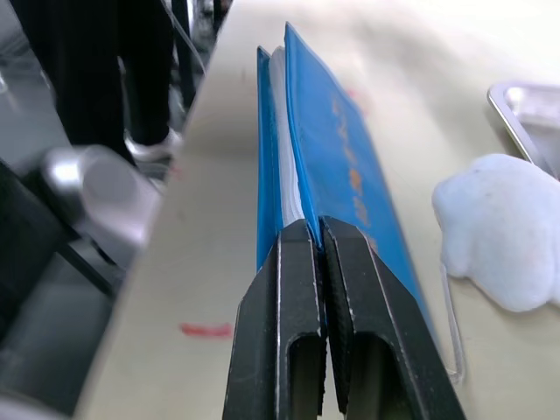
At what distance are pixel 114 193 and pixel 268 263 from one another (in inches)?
14.10

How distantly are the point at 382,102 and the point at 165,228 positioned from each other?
20.8 cm

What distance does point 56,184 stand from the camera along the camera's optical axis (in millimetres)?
322

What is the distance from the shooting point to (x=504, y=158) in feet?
0.588

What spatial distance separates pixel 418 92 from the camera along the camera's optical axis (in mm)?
309

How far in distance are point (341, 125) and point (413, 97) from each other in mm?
149

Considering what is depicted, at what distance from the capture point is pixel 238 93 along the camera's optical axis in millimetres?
272

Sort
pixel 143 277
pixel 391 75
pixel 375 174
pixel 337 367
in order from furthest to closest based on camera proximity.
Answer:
pixel 391 75
pixel 375 174
pixel 143 277
pixel 337 367

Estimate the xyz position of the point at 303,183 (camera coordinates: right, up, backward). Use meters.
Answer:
(0.007, 0.008, -0.115)

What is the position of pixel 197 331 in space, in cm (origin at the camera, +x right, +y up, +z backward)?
(-3.4, -5.0, -13.8)

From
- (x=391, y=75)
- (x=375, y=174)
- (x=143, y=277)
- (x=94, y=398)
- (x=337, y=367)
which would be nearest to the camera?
(x=337, y=367)

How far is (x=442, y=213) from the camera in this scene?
183 mm

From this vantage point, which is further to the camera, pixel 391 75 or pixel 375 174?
pixel 391 75

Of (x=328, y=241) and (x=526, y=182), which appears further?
(x=526, y=182)

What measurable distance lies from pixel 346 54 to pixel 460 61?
0.455 feet

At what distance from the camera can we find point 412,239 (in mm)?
179

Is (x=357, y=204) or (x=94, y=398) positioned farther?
(x=357, y=204)

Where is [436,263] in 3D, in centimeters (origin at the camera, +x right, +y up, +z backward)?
(7.8, -2.9, -17.1)

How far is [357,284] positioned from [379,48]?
1.230ft

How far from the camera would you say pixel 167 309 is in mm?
143

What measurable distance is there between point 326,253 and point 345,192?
0.076m

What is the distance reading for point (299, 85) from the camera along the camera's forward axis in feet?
0.551

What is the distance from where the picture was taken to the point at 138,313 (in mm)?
140
